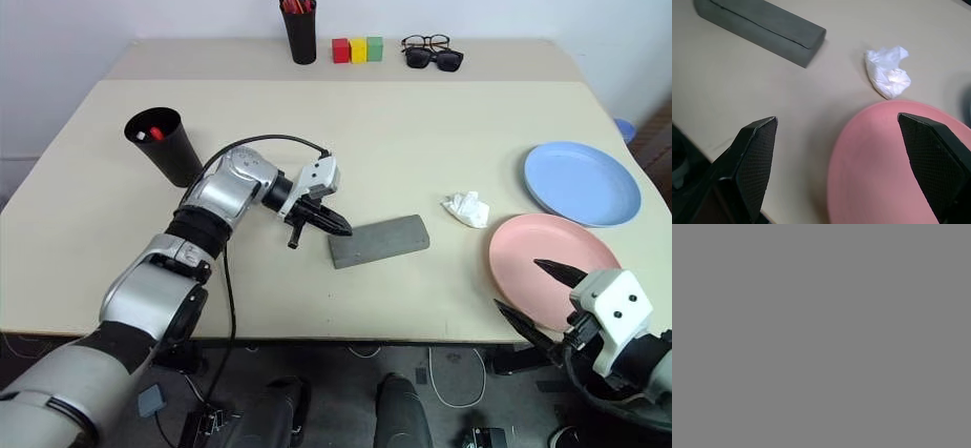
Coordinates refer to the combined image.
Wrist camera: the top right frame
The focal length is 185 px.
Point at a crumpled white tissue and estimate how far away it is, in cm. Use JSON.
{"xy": [887, 71], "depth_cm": 22.9}
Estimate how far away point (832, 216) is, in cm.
14.4
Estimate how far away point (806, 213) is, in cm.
15.0
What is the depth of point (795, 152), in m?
0.174
